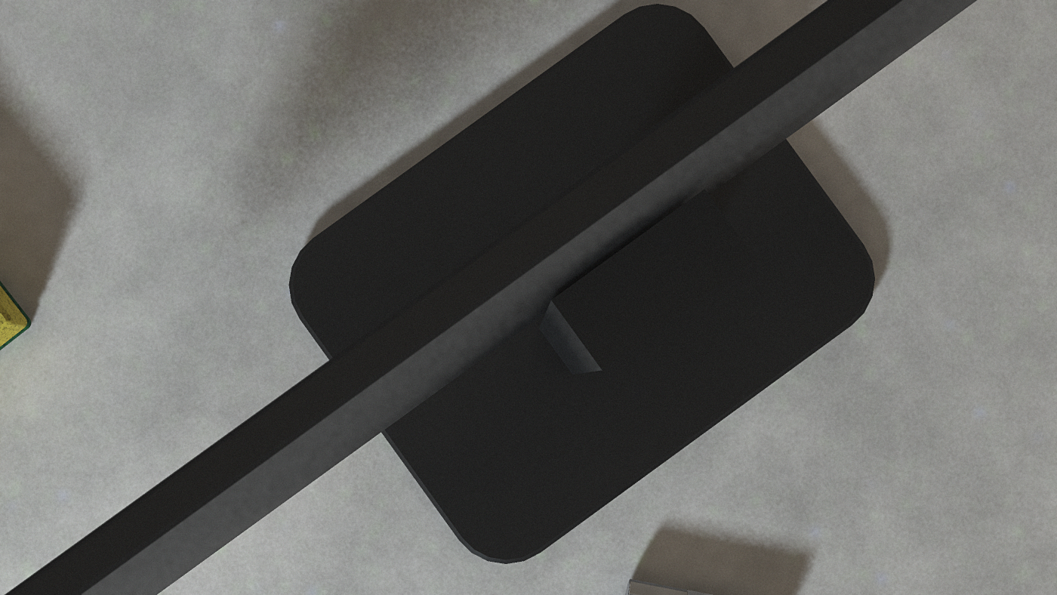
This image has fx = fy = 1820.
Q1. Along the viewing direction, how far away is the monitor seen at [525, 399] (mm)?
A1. 793 mm

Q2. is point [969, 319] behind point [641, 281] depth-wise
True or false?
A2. True

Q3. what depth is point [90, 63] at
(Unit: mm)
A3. 809 mm

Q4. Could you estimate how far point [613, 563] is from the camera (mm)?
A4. 800 mm

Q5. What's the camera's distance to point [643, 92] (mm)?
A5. 800 mm

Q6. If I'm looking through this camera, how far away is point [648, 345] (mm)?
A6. 795 mm

